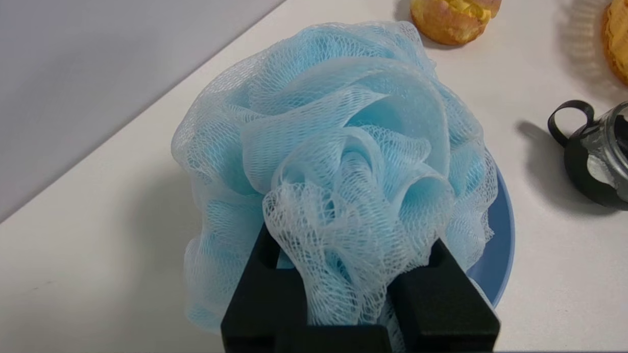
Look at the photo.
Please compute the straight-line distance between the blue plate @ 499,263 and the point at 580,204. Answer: roughly 4.3 in
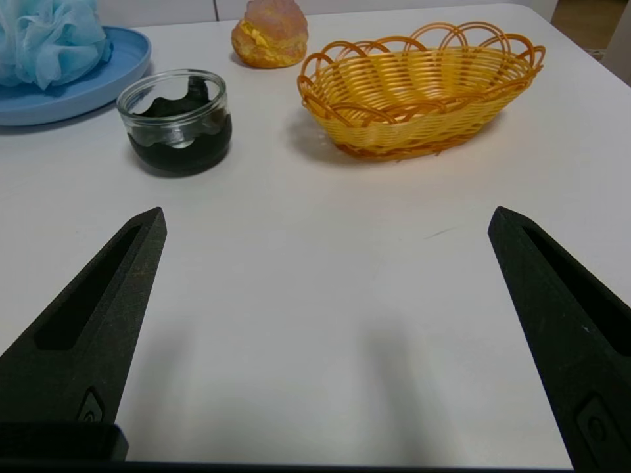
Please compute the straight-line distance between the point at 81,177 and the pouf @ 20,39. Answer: roughly 6.2 in
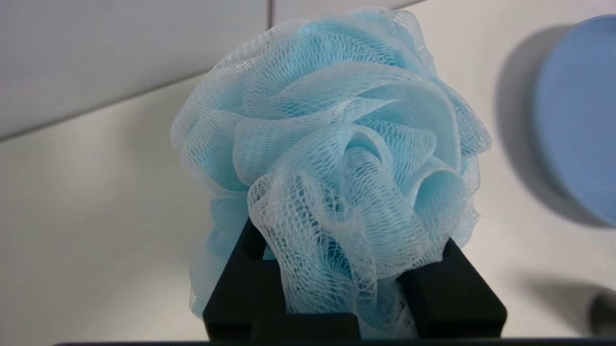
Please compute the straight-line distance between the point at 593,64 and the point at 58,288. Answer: roughly 19.7 in
